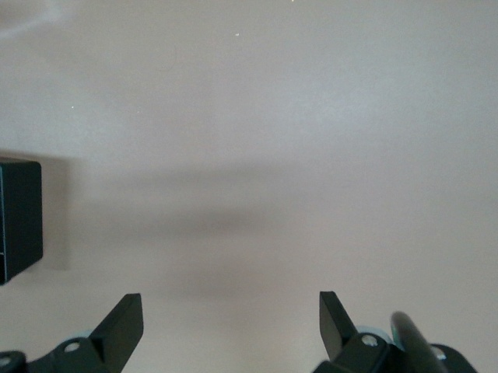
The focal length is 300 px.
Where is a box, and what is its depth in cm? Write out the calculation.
Pixel: (20, 217)
Edge pixels: (21, 159), (21, 272)
Apparent size = 272 − 159 = 113 px
Physical size ≈ 22.5 cm
Depth = focal length × physical size / apparent size = 300 × 22.5 / 113 = 59.7 cm
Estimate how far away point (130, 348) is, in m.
0.132
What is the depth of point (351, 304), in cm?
61.2
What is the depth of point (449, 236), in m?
0.570
